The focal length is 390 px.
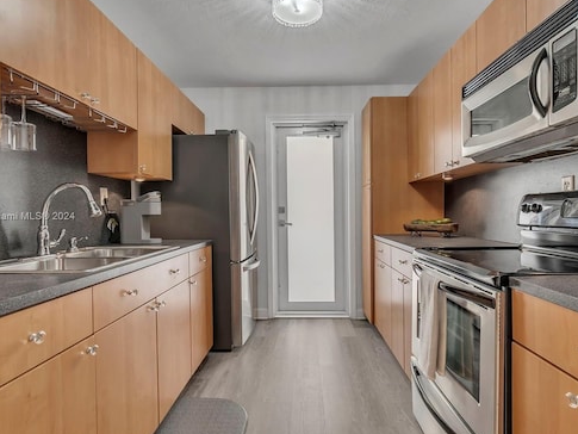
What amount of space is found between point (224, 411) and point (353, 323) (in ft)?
6.29

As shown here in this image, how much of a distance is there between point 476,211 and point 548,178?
89cm

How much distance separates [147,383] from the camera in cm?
179

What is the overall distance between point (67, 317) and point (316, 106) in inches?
130

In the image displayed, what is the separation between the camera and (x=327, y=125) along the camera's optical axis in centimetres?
410

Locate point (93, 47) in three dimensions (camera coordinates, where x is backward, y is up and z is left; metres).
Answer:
(-1.88, 0.80, 0.92)

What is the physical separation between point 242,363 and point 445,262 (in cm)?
182

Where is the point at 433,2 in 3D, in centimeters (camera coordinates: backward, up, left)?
(-239, 133, -90)

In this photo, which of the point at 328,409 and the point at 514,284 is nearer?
the point at 514,284

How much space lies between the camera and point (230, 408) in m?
2.23

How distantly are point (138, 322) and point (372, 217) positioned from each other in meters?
2.31

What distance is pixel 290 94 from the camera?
4030mm

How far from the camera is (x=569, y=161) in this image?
1832 mm

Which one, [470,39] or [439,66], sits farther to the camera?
[439,66]

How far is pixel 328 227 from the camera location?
13.7ft

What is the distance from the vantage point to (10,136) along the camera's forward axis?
60.7 inches

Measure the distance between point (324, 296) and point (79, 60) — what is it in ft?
10.4

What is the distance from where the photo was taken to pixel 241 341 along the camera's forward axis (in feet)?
10.4

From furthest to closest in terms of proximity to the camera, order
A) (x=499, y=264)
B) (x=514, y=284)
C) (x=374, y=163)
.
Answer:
(x=374, y=163)
(x=499, y=264)
(x=514, y=284)

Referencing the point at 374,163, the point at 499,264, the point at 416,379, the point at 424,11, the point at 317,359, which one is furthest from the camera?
the point at 374,163

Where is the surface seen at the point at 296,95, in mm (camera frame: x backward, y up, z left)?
(-4027, 1249, -79)

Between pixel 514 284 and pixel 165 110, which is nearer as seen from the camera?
pixel 514 284

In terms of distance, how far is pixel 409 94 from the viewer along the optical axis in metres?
3.75
